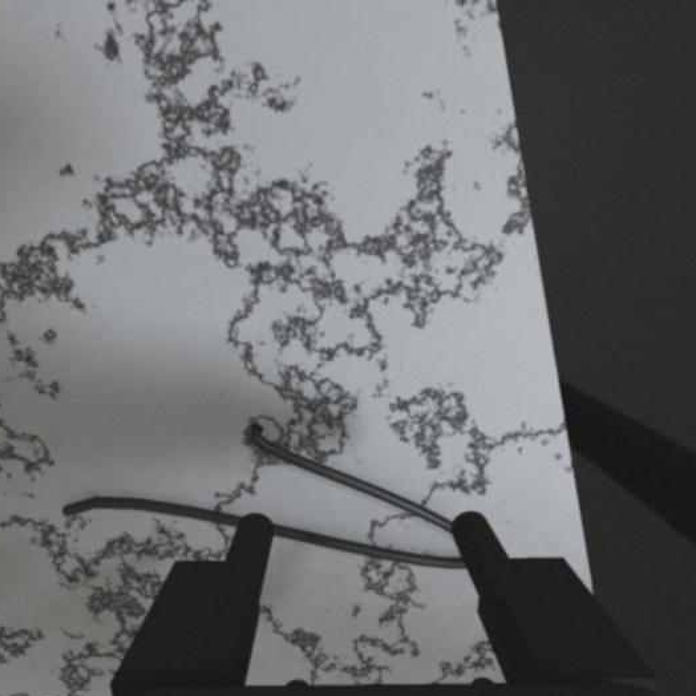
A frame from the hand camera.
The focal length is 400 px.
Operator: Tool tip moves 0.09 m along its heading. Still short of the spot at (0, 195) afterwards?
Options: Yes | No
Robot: No
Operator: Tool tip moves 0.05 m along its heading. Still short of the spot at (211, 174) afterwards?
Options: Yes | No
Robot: Yes
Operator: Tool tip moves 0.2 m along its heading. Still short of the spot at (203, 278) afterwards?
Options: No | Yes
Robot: No
